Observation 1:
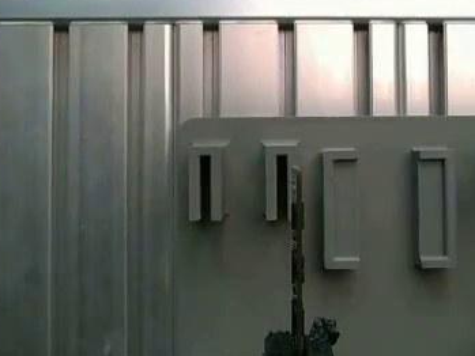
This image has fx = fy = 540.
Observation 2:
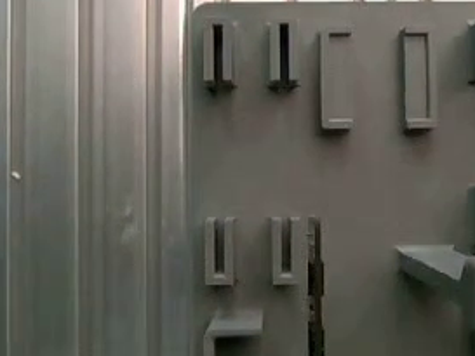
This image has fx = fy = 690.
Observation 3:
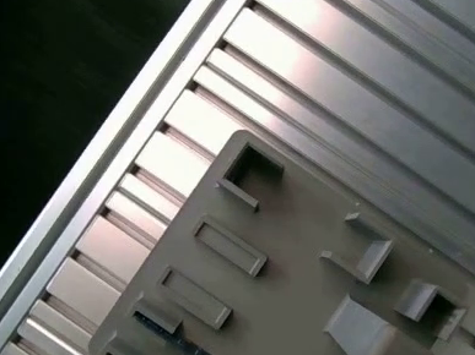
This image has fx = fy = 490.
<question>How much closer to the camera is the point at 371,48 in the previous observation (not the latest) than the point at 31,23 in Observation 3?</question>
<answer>919 millimeters</answer>
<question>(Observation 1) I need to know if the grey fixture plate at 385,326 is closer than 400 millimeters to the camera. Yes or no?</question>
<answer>yes</answer>
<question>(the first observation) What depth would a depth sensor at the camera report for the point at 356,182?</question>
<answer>266 millimeters</answer>
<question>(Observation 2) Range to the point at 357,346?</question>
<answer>390 millimeters</answer>
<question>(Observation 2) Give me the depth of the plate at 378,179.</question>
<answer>389 millimeters</answer>
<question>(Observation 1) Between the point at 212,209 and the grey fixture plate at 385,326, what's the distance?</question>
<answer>108 millimeters</answer>
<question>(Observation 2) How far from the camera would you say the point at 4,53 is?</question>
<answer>403 millimeters</answer>
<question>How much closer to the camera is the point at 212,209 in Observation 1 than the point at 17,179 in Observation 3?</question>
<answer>996 millimeters</answer>
